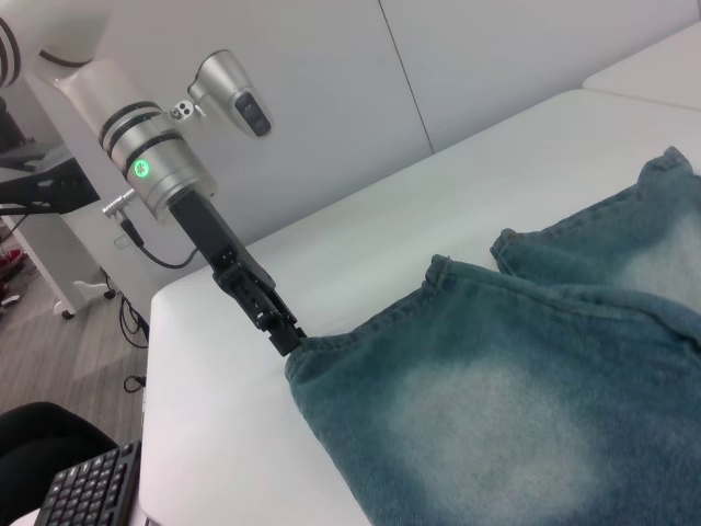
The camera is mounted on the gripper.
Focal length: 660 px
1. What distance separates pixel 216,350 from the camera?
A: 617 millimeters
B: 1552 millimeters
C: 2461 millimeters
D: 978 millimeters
A
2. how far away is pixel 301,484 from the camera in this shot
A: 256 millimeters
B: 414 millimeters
B
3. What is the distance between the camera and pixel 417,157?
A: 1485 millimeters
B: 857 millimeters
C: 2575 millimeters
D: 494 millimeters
B
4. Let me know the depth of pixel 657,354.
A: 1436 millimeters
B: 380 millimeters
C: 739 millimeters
B
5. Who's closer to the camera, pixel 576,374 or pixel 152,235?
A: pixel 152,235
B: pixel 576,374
B
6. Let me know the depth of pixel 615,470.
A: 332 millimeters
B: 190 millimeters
A
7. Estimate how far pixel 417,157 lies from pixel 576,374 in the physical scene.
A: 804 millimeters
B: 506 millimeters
B
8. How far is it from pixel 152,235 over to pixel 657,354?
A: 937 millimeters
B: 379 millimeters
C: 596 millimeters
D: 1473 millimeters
C
